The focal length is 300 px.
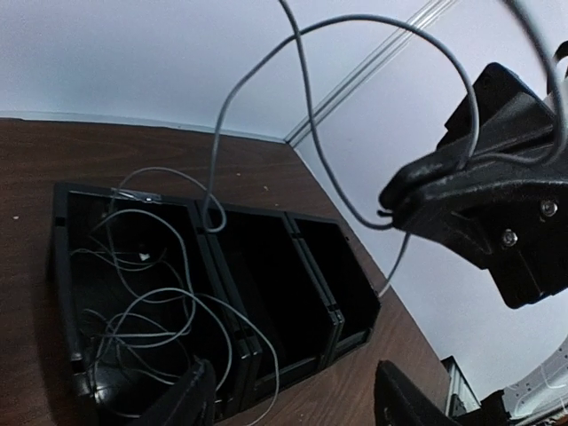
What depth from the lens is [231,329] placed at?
199mm

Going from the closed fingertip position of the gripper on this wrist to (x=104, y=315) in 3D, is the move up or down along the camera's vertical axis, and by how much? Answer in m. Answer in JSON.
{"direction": "down", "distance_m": 0.024}

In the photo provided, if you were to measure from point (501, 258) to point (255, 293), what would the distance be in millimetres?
283

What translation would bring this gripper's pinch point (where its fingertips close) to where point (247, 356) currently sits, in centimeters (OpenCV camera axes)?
(-3.2, 4.1, 10.0)

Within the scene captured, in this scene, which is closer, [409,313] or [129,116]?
[129,116]

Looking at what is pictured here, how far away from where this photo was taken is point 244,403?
207mm

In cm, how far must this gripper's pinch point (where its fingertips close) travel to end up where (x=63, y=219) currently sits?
16.8

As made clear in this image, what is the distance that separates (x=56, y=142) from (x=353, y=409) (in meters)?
0.480

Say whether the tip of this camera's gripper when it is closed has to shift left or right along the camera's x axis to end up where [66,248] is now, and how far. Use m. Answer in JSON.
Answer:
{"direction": "left", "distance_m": 0.137}

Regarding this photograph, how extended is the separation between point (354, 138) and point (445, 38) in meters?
0.345

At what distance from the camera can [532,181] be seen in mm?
63

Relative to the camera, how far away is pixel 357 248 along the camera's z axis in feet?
2.071

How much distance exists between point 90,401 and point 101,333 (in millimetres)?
90

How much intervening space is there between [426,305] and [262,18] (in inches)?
27.22

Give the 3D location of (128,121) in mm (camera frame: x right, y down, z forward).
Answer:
(-230, -142, 362)

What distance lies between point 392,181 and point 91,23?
1.166 ft

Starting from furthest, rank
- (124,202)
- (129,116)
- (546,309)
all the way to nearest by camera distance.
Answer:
(546,309) → (129,116) → (124,202)

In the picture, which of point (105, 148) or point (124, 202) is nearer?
point (124, 202)

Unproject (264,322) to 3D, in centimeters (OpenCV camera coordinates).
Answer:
(-3.0, 11.5, 32.7)

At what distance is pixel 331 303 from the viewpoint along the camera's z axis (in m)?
0.299

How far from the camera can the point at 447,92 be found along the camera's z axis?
22.54 inches

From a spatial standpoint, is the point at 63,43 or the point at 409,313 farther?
the point at 409,313

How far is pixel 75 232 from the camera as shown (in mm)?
196

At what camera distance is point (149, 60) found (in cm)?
32.5

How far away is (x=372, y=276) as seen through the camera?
1.970ft

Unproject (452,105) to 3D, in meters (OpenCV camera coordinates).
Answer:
(0.362, -0.263, 0.573)

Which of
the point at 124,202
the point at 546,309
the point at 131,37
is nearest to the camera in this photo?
the point at 124,202
